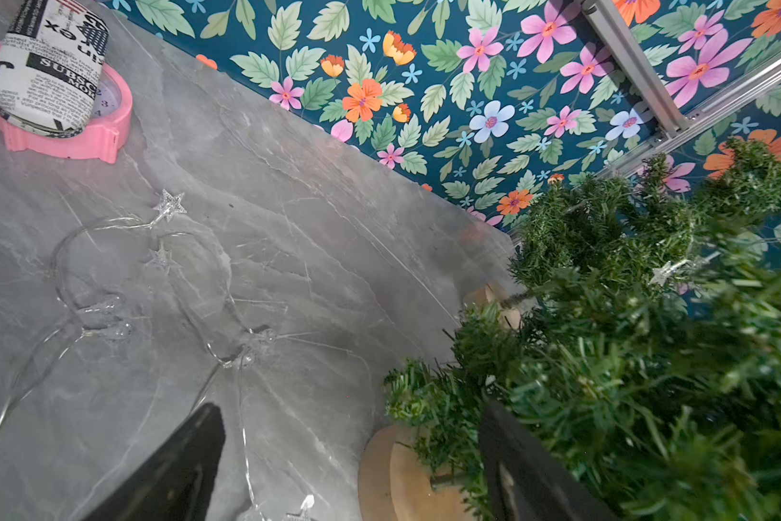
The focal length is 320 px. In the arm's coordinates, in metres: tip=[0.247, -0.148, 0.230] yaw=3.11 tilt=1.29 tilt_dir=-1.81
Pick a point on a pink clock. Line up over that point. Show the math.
Pink clock: at (100, 141)
Going straight down, the gripper lands at: (173, 499)
Error right in the picture ≈ -0.164 m
Error up in the picture ≈ 0.242 m
Picture right, in the arm's axes = (cos(yaw), sin(yaw)) = (cos(3.11), sin(3.11)) = (-1.000, 0.032)
Picture up, in the arm's axes = (-sin(yaw), cos(yaw)) = (-0.032, -1.000)
Move = error right · picture right + error up · picture up = -0.164 · (-1.000, 0.032) + 0.242 · (-0.032, -1.000) = (0.156, -0.247) m
Goal = tip + move = (0.247, -0.148) + (0.156, -0.247) = (0.403, -0.395) m
Distance to move = √(0.156² + (-0.247)²) = 0.292 m
Lined up before the move (within 0.02 m)? 0.292 ≥ 0.02, so no
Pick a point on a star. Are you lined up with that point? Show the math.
Star: at (170, 204)
Going straight down, the gripper lands at: (173, 499)
Error right in the picture ≈ -0.089 m
Error up in the picture ≈ 0.225 m
Picture right, in the arm's axes = (cos(yaw), sin(yaw)) = (cos(3.11), sin(3.11)) = (-1.000, 0.032)
Picture up, in the arm's axes = (-sin(yaw), cos(yaw)) = (-0.032, -1.000)
Move = error right · picture right + error up · picture up = -0.089 · (-1.000, 0.032) + 0.225 · (-0.032, -1.000) = (0.082, -0.228) m
Goal = tip + move = (0.247, -0.148) + (0.082, -0.228) = (0.329, -0.376) m
Distance to move = √(0.082² + (-0.228)²) = 0.242 m
Lined up (within 0.02 m)? 0.242 ≥ 0.02, so no
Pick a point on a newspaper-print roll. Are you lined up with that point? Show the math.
Newspaper-print roll: at (42, 84)
Going straight down, the gripper lands at: (173, 499)
Error right in the picture ≈ -0.196 m
Error up in the picture ≈ 0.220 m
Picture right, in the arm's axes = (cos(yaw), sin(yaw)) = (cos(3.11), sin(3.11)) = (-1.000, 0.032)
Picture up, in the arm's axes = (-sin(yaw), cos(yaw)) = (-0.032, -1.000)
Move = error right · picture right + error up · picture up = -0.196 · (-1.000, 0.032) + 0.220 · (-0.032, -1.000) = (0.189, -0.226) m
Goal = tip + move = (0.247, -0.148) + (0.189, -0.226) = (0.436, -0.374) m
Distance to move = √(0.189² + (-0.226)²) = 0.295 m
Lined up (within 0.02 m)? 0.295 ≥ 0.02, so no
